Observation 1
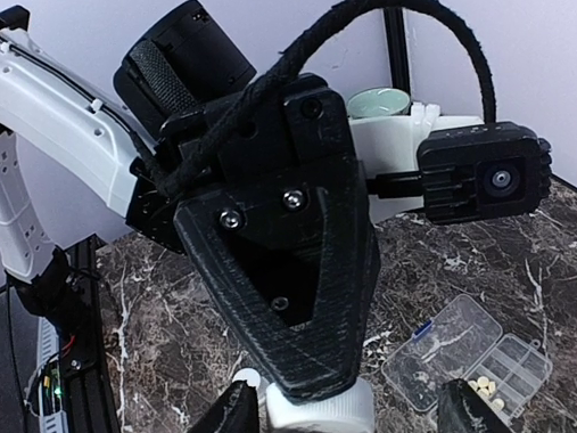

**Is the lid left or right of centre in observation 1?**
Right.

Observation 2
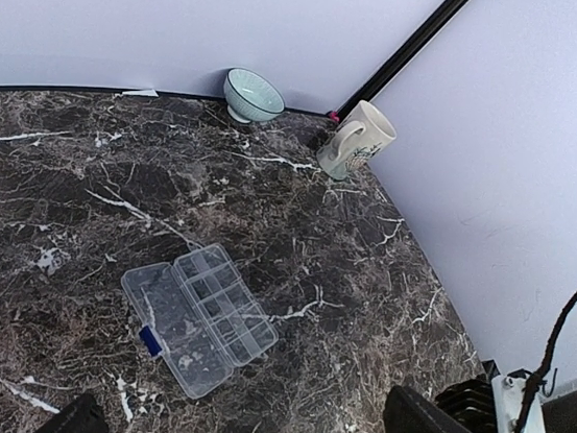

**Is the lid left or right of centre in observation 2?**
Left.

